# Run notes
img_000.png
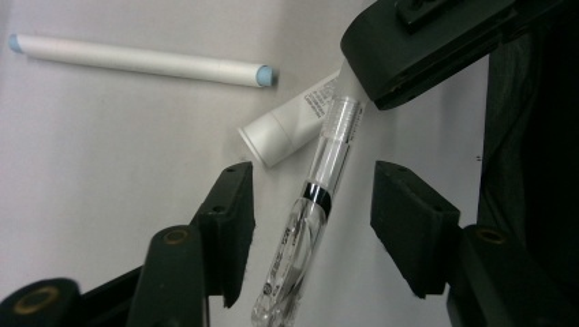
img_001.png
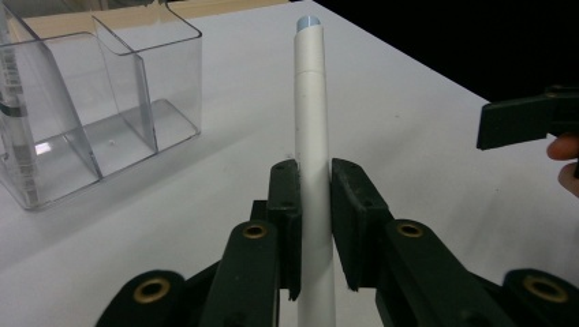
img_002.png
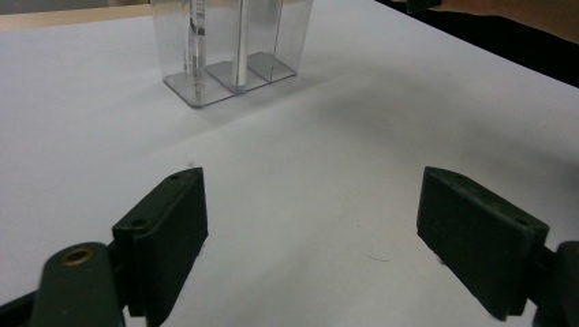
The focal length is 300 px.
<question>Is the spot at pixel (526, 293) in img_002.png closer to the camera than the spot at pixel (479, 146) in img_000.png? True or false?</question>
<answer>true</answer>
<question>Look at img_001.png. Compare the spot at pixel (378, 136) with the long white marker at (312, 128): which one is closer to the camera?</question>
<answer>the long white marker at (312, 128)</answer>
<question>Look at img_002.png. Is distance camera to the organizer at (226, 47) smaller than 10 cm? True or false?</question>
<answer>false</answer>
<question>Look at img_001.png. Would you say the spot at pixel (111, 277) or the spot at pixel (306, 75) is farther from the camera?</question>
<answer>the spot at pixel (111, 277)</answer>
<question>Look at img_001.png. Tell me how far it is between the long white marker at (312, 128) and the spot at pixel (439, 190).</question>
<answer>21.3 cm</answer>
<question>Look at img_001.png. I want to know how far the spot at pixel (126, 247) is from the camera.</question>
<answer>17.6 cm</answer>
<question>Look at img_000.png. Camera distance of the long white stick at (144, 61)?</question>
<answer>16.2 cm</answer>
